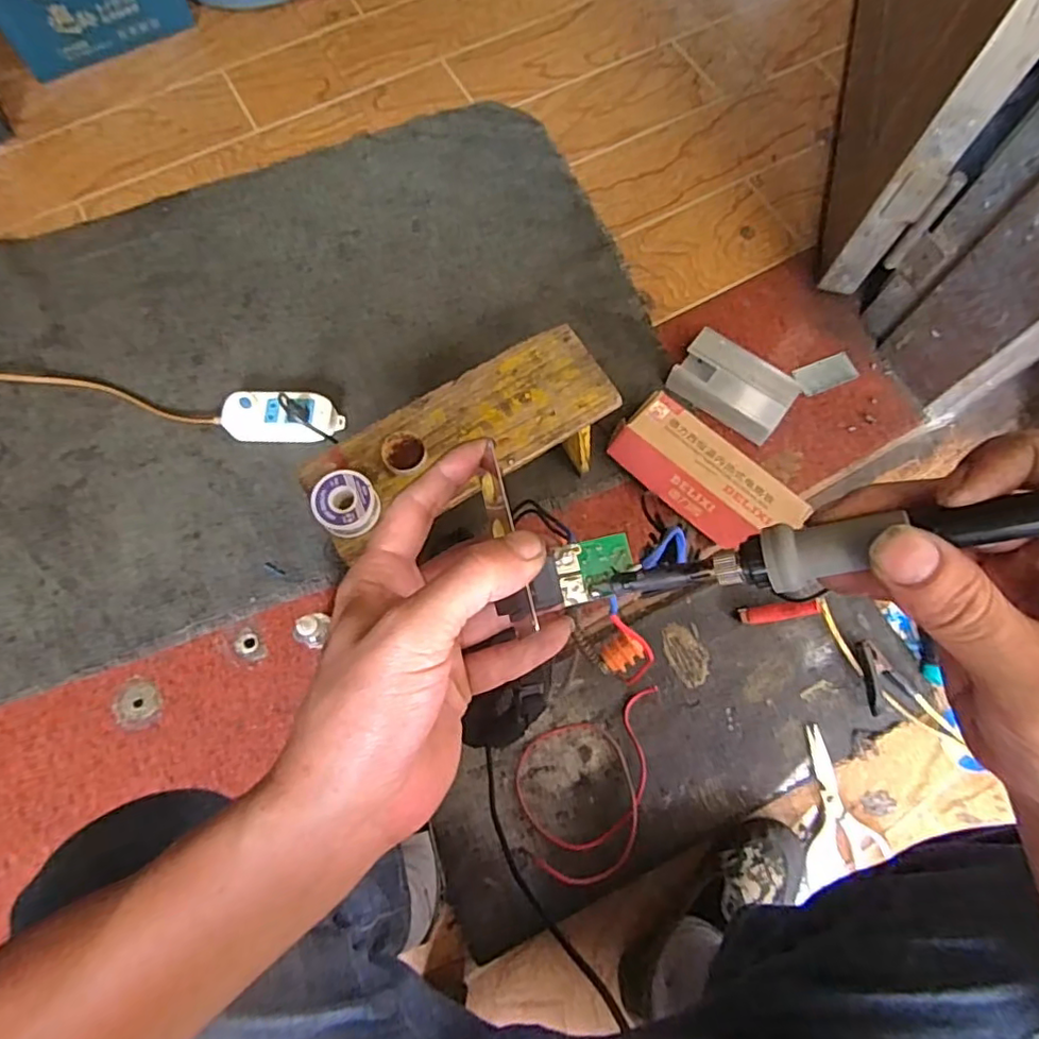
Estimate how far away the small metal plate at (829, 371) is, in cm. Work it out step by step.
Edges: (797, 385), (853, 364)
True span ~ 8.0 cm
Apparent span = sqrt((853 - 797)**2 + (385 - 364)**2) = 60 px
Focal length ~ 620 px
Distance = focal length * true span / apparent span = 620 * 8.0 / 60 = 82.7 cm
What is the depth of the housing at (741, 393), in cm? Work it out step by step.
Edges: (686, 351), (788, 412)
True span ~ 15.4 cm
Apparent span = sqrt((788 - 686)**2 + (412 - 351)**2) = 119 px
Distance = focal length * true span / apparent span = 620 * 15.4 / 119 = 80.2 cm
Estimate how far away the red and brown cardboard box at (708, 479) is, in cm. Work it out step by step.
Edges: (643, 403), (798, 527)
True span ~ 24.2 cm
Apparent span = sqrt((798 - 643)**2 + (527 - 403)**2) = 198 px
Distance = focal length * true span / apparent span = 620 * 24.2 / 198 = 75.8 cm
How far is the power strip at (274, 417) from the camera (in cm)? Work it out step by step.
Edges: (218, 417), (346, 420)
True span ~ 16.1 cm
Apparent span = sqrt((346 - 218)**2 + (420 - 417)**2) = 128 px
Distance = focal length * true span / apparent span = 620 * 16.1 / 128 = 78.0 cm
